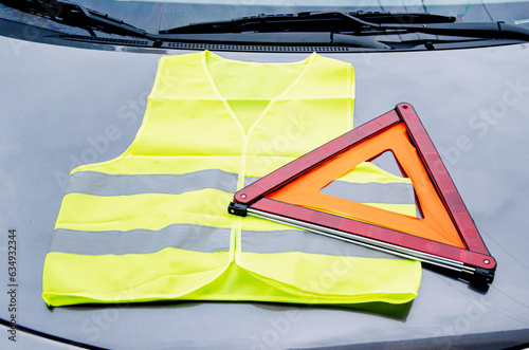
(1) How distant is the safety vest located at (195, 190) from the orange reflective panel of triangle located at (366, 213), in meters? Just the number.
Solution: 0.291
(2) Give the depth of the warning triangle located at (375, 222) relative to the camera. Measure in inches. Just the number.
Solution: 47.8
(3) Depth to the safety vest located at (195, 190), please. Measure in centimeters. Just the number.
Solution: 124.6
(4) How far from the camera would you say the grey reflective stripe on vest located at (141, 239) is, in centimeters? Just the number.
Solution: 118.5
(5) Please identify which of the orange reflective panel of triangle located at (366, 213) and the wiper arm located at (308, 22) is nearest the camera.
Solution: orange reflective panel of triangle
